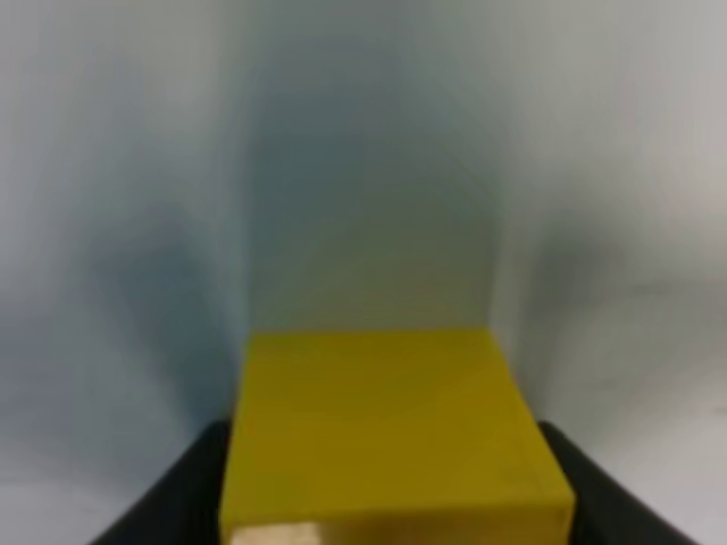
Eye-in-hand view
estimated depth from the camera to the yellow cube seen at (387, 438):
0.091 m.
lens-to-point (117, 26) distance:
0.084 m.
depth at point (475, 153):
0.096 m.
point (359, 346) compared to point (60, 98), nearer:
Point (60, 98).
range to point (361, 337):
0.109 m.
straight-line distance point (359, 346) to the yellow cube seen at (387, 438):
0.020 m.
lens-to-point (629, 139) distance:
0.097 m.
